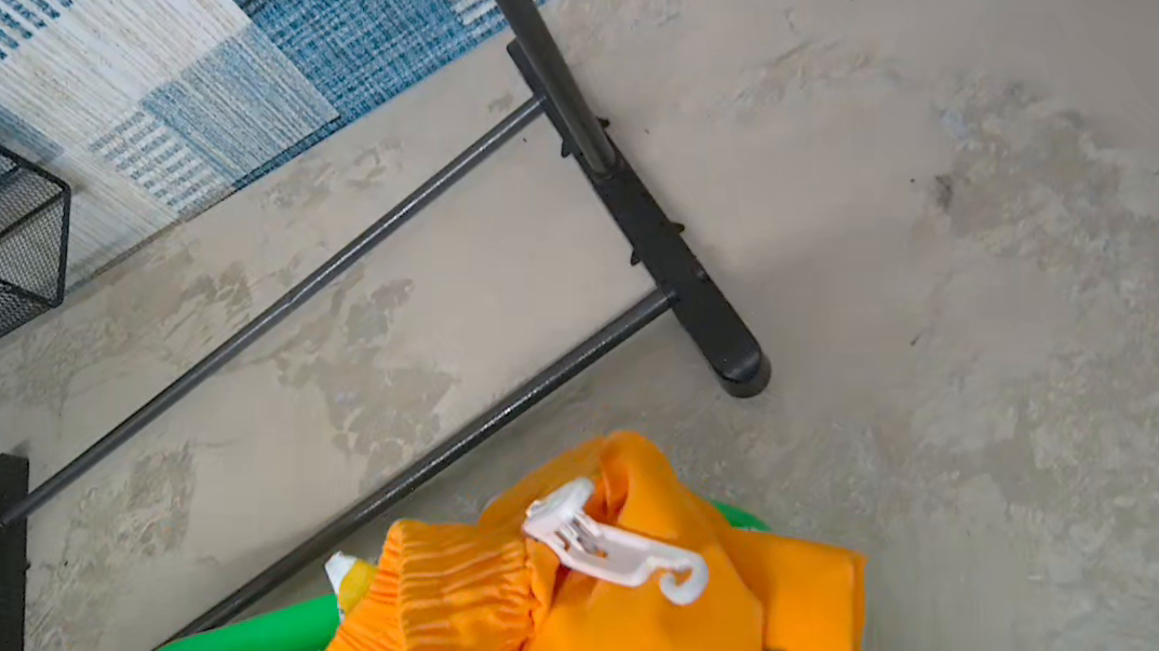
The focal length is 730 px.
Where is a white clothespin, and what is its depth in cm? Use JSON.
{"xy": [604, 552], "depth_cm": 20.2}
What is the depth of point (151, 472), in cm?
58.1
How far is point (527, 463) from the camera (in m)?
0.433
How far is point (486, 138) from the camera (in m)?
0.544
